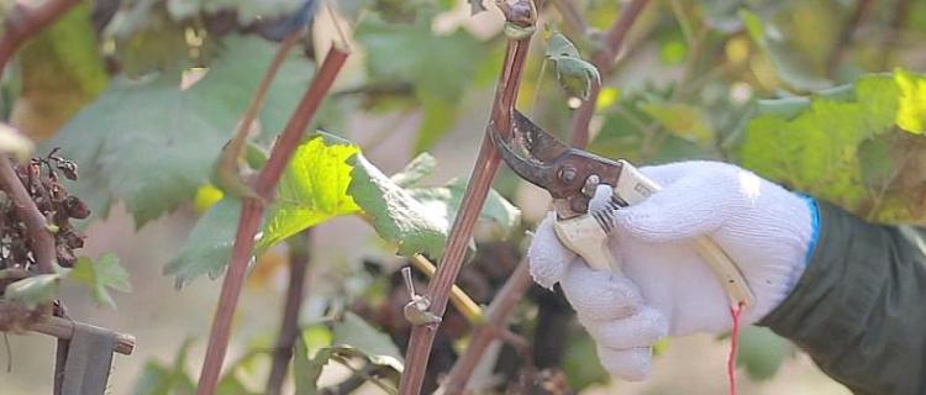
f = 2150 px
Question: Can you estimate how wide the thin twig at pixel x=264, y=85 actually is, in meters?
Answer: 0.008 m

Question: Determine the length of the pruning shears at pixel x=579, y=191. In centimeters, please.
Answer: 20.8 cm

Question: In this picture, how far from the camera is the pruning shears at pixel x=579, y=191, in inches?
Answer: 55.8 in

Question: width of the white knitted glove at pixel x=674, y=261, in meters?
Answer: 0.123 m

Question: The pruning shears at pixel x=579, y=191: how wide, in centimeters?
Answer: 6.8 cm

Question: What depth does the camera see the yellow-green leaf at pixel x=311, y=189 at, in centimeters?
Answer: 151.1 cm

